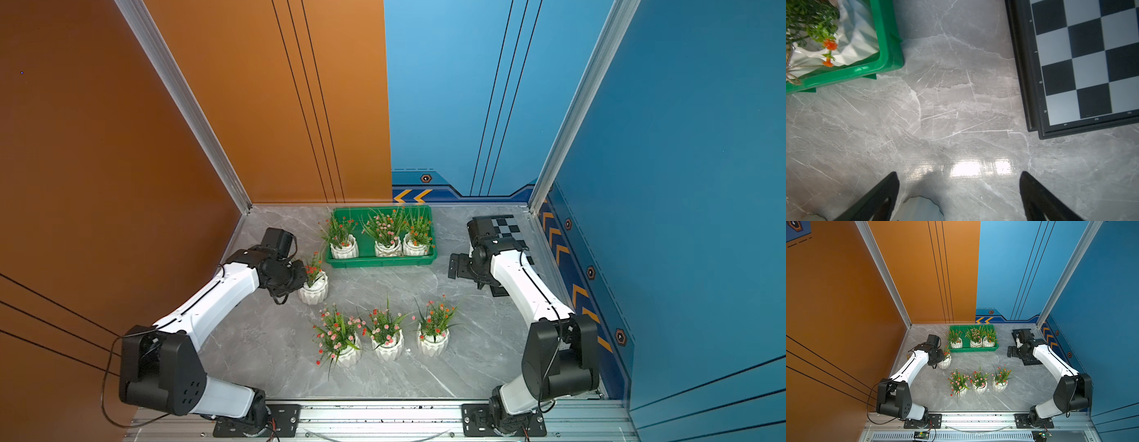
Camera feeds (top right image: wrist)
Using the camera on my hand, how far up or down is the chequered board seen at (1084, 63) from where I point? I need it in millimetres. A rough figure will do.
up 67
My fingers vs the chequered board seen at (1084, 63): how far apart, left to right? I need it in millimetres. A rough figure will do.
right 150
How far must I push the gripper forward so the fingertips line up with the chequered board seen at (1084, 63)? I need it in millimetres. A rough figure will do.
95
